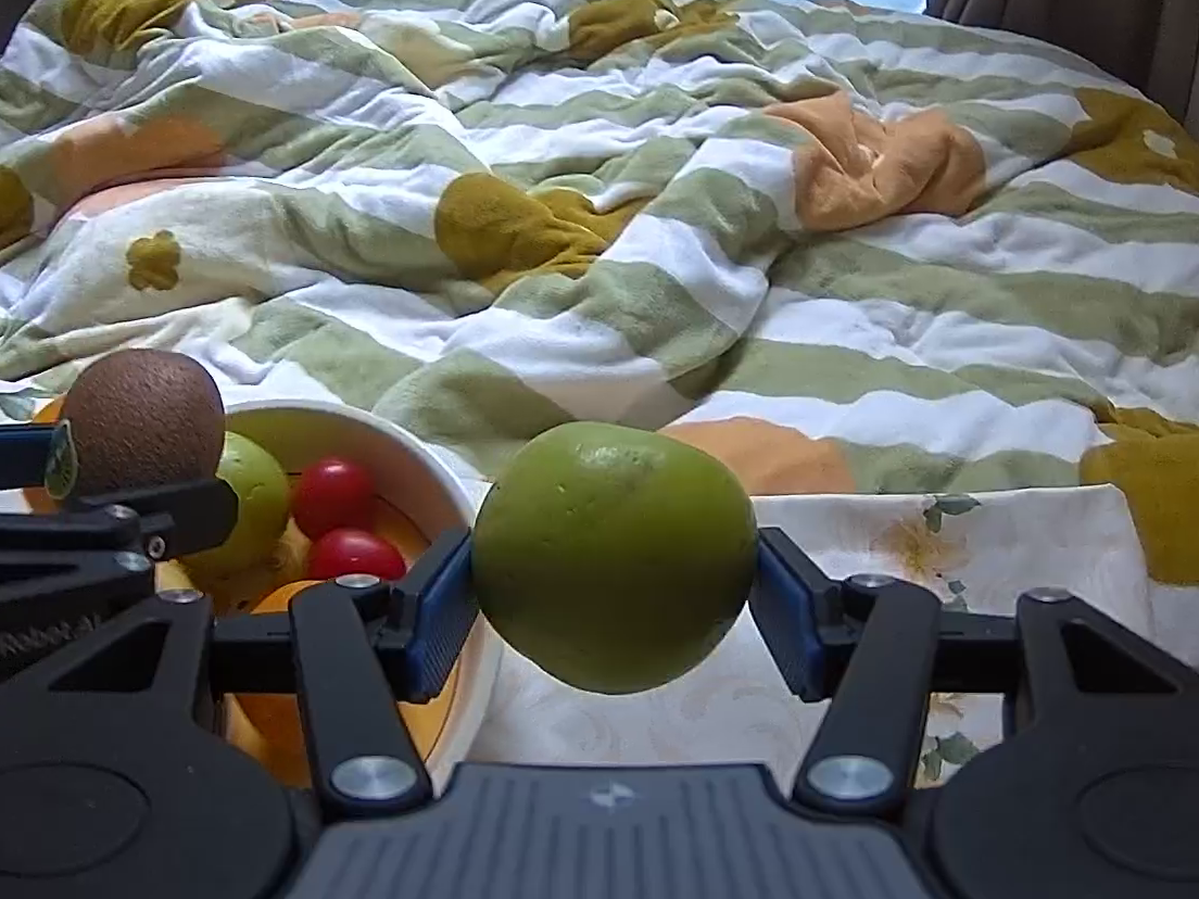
A straight line from the floral cloth at (979, 543) to the striped quilt at (598, 206) would be 52.7 centimetres long.
Along the camera's viewing axis, the bowl at (402, 455) is 29.0 centimetres out.
In camera coordinates, the striped quilt at (598, 206) has a depth of 73.8 centimetres.
In reality, the green fruit at (615, 556) is 4.3 centimetres wide.
